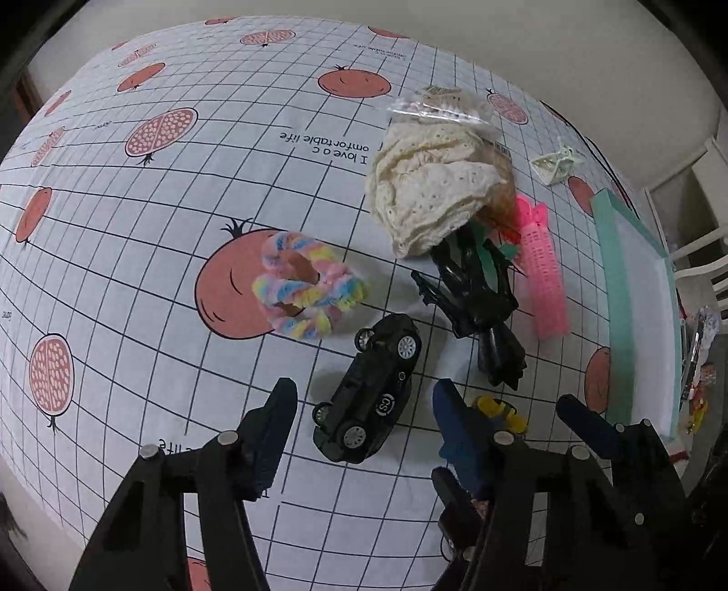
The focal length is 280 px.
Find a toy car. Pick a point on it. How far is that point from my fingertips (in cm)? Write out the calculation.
Where the fingertips would meet: at (362, 386), depth ≈ 13.1 cm
Toy car: at (367, 403), depth ≈ 11.0 cm
Ahead = object depth - fingertip depth = 11.0 - 13.1 = -2.1 cm
Right of the fingertips ≈ 0.2 cm
Down from the fingertips ≈ 0.2 cm
Straight-line distance = √(ahead² + right² + down²) = √((-2.1)² + 0.2² + 0.2²) = 2.1 cm
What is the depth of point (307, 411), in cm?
13.4
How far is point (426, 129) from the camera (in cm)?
13.8
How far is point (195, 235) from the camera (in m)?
0.142
